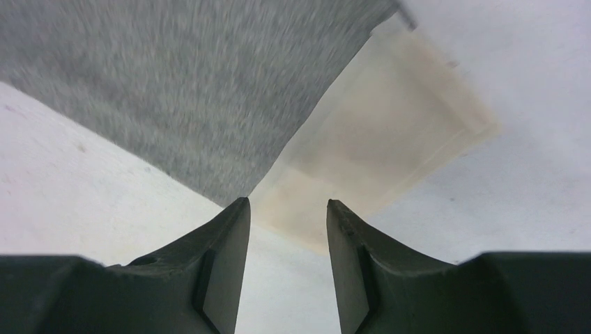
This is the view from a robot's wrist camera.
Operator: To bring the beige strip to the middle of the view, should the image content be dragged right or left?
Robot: left
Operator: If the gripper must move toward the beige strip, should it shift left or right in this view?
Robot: right
